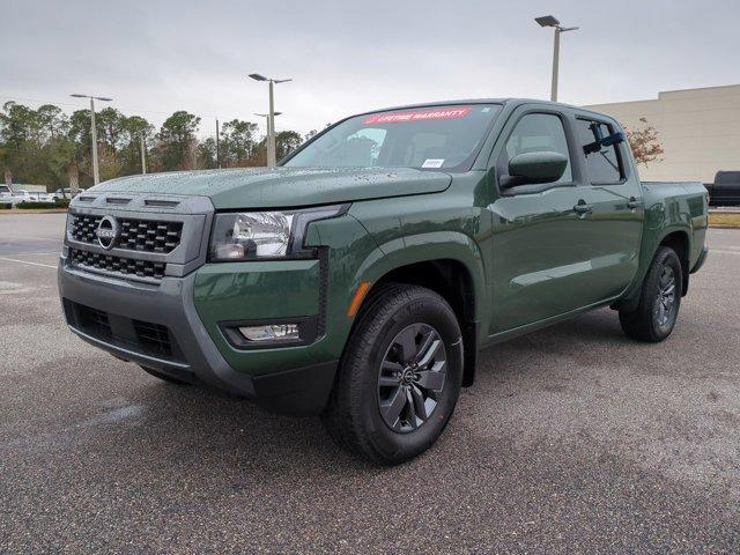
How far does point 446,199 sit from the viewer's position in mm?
3094

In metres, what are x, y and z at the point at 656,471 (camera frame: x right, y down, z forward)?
(1.29, 0.87, 2.91)

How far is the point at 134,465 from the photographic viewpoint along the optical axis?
298cm

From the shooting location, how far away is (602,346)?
5141 millimetres

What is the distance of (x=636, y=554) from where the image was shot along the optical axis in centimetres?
227

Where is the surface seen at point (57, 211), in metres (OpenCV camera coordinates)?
(-19.03, -4.05, 39.28)

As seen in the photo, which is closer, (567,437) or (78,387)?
(567,437)

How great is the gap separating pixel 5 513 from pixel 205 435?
3.21 feet

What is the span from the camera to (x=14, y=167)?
77.4 meters

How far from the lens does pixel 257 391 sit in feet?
8.27

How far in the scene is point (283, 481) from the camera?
9.27ft

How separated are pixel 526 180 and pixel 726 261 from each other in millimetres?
8946

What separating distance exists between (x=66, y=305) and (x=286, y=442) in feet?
4.20

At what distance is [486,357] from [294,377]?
2.57m

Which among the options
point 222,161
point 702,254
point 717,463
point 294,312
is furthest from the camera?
point 222,161

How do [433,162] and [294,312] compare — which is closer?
[294,312]

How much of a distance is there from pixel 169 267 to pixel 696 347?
14.1 feet

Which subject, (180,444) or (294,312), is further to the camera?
(180,444)

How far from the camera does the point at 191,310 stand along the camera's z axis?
246 cm

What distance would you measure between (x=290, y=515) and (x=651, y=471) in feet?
5.33

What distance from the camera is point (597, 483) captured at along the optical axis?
9.15ft

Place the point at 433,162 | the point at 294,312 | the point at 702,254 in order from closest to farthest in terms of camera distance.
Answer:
1. the point at 294,312
2. the point at 433,162
3. the point at 702,254

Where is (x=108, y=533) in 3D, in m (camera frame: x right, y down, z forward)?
(-0.98, 0.96, 2.42)
